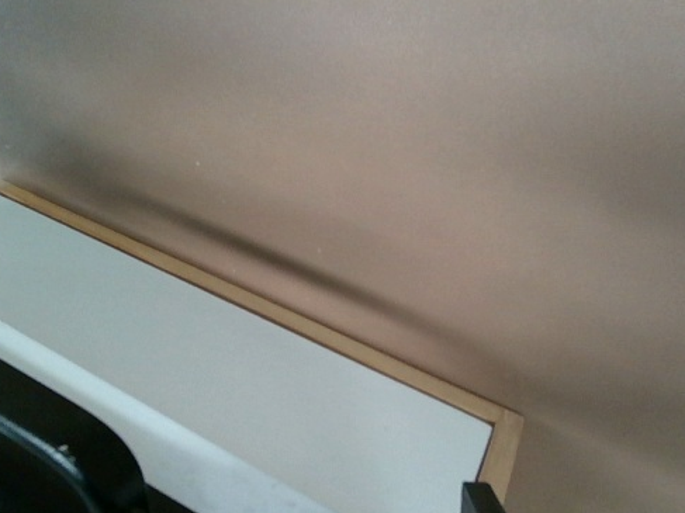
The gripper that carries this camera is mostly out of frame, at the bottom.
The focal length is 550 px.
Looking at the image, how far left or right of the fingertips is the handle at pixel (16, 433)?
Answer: Should be 6.8 centimeters left.
